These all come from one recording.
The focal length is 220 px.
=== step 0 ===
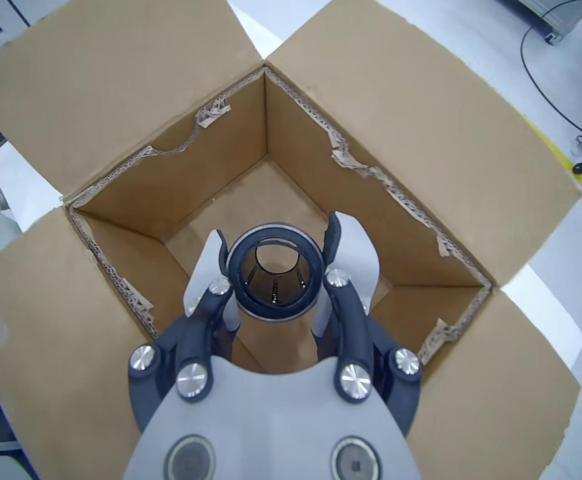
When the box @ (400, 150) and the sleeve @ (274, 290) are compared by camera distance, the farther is the box.
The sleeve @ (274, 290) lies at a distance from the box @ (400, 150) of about 163 millimetres.
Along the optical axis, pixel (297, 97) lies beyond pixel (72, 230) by 39 millimetres.
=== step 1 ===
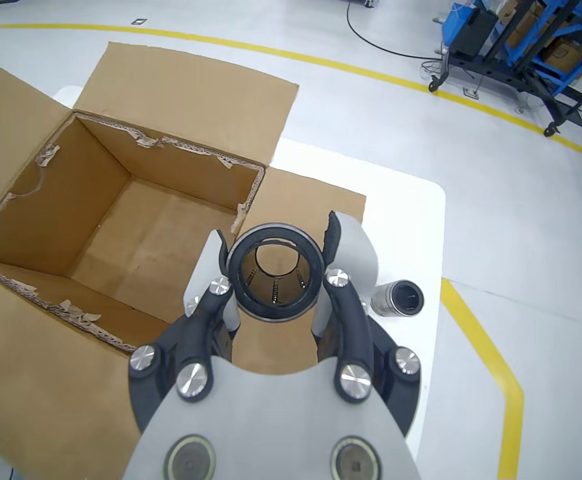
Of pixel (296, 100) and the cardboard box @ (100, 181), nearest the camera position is the cardboard box @ (100, 181).
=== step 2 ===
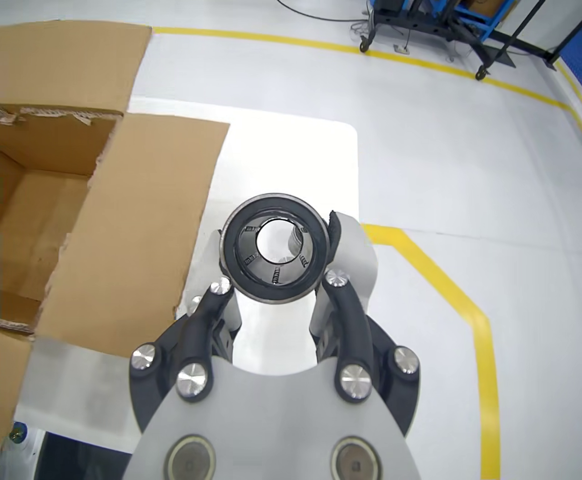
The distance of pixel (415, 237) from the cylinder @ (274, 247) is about 951 millimetres.
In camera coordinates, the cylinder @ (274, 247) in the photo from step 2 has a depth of 359 millimetres.
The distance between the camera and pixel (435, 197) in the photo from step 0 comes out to 176 millimetres.
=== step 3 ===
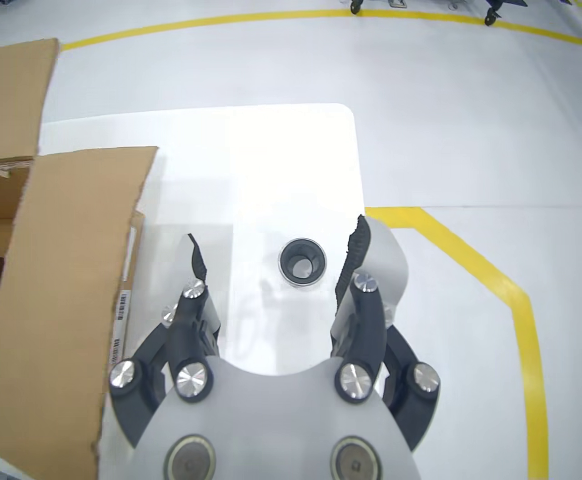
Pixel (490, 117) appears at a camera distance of 1051 millimetres.
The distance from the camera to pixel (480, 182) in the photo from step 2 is 1186 millimetres.
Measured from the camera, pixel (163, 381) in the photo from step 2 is 68 millimetres away.
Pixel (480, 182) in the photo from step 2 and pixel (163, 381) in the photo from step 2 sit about 1673 millimetres from each other.
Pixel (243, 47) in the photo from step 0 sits 197 millimetres from the camera.
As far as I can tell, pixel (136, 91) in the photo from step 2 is 1289 millimetres from the camera.
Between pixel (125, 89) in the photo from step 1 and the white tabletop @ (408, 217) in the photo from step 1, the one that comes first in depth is pixel (125, 89) in the photo from step 1.
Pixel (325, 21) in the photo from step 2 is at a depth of 1665 millimetres.
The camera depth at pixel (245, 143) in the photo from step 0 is 287 millimetres.
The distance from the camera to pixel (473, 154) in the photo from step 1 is 1304 millimetres.
